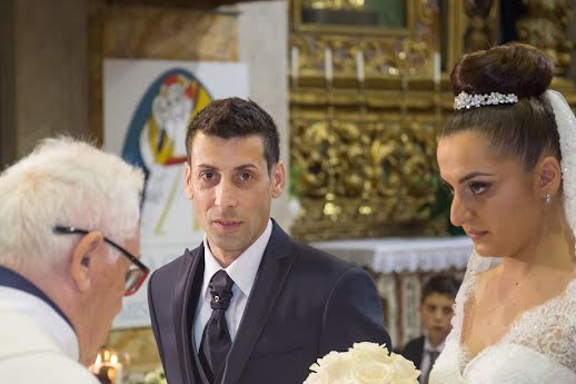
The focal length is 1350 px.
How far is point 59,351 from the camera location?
219 centimetres

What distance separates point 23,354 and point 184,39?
552 cm

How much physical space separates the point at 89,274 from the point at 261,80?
231 inches

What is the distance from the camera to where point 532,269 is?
311 cm

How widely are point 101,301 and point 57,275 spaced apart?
119 millimetres

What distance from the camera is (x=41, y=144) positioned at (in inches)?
101

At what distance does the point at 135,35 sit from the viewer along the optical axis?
7347 mm

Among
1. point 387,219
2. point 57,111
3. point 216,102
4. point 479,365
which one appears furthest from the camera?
point 387,219

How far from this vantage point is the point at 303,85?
10.4m

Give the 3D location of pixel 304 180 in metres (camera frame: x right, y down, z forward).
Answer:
(0.12, -0.08, 10.32)

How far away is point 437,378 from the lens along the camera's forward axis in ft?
10.4

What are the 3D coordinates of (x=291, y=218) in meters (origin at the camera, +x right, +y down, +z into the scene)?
(0.03, 0.19, 9.42)

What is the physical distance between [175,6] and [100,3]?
0.47m

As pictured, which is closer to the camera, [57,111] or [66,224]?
[66,224]

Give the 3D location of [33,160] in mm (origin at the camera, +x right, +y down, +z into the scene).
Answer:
(-447, -55, 2364)

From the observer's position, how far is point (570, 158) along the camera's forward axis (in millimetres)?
3082

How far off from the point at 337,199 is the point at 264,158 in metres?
6.97

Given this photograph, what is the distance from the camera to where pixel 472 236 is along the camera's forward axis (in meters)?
3.11

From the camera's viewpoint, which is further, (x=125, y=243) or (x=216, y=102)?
(x=216, y=102)

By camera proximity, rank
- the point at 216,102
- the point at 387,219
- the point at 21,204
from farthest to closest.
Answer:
1. the point at 387,219
2. the point at 216,102
3. the point at 21,204

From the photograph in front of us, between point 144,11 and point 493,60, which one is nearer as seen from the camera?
point 493,60

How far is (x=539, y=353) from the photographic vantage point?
2.96 metres

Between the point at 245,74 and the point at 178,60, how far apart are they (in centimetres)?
49
